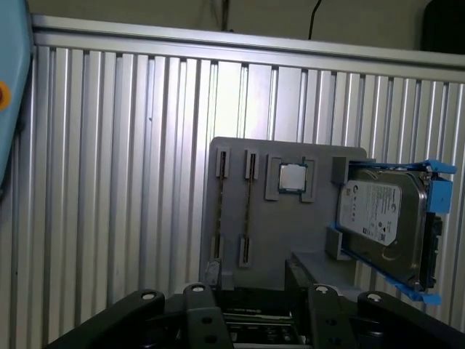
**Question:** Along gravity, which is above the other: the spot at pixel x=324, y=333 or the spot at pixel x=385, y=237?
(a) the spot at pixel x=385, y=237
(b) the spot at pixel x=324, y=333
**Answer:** b

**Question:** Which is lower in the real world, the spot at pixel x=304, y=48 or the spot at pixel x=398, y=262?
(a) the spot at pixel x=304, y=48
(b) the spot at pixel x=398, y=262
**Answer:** a

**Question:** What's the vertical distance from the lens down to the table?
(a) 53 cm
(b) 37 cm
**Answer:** b

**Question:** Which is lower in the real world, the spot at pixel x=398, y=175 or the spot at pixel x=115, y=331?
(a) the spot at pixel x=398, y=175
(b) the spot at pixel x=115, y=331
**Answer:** a

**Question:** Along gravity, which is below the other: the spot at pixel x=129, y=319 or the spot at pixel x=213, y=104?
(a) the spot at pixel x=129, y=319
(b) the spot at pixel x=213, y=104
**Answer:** b

